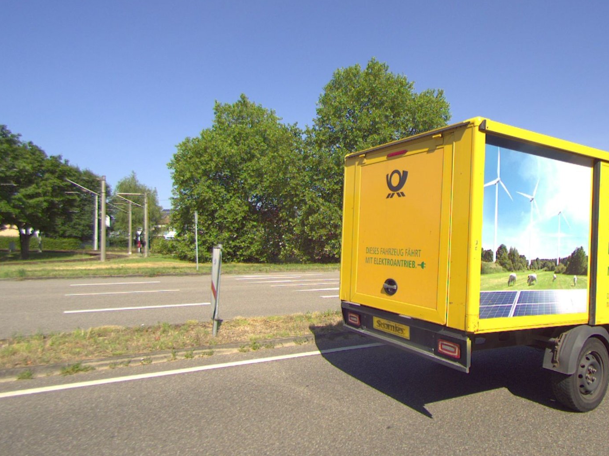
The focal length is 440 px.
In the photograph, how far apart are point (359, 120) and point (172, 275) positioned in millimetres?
17512

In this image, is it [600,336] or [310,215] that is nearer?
[310,215]

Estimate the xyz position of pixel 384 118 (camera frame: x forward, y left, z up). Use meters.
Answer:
(2.68, -0.50, 0.65)

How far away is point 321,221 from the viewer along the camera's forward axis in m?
2.71

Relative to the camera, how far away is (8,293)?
39.8 ft

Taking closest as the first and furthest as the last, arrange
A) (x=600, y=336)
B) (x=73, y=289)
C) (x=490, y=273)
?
1. (x=490, y=273)
2. (x=600, y=336)
3. (x=73, y=289)

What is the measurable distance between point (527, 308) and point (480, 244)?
27.2 inches

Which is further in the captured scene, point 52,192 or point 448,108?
point 52,192

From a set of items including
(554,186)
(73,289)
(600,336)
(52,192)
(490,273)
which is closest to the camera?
(490,273)

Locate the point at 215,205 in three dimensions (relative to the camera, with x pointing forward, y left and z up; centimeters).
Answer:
(4921, 973, 246)

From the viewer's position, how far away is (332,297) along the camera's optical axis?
256 cm

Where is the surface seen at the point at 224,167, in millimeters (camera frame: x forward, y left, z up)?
(42870, 7663, 5625)

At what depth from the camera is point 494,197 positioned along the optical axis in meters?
3.13

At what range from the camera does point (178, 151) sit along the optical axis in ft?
153

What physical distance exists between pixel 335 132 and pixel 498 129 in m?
1.28

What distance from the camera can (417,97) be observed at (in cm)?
274

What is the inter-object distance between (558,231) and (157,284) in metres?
13.4

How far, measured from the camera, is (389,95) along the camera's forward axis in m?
2.61

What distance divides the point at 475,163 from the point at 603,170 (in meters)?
1.58

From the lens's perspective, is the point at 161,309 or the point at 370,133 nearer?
the point at 370,133

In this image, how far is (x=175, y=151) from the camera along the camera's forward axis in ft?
152

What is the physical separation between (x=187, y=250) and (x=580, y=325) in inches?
1651

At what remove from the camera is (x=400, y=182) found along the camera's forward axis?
2.75 meters
